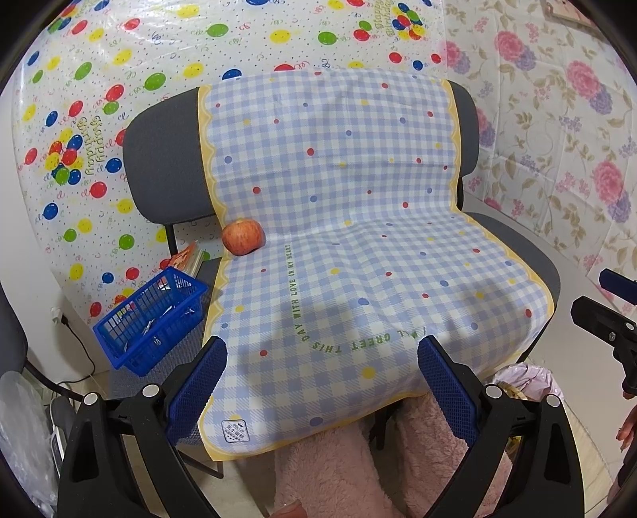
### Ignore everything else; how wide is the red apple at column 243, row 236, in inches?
About 3.2 in.

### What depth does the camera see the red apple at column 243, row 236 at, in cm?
About 44.0 cm.

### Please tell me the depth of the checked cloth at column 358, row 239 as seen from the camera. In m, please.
About 0.459 m.

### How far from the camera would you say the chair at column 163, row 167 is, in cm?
About 38.2 cm.

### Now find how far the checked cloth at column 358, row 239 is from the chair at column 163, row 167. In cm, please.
About 41.5 cm.

